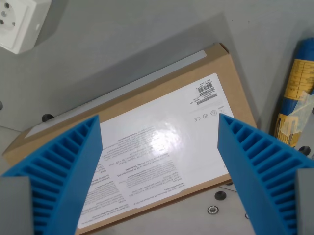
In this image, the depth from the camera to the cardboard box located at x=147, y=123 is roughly 13.3 inches.
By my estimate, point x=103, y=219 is 15.7 inches from the camera.
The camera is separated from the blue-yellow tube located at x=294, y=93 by 14.3 inches.
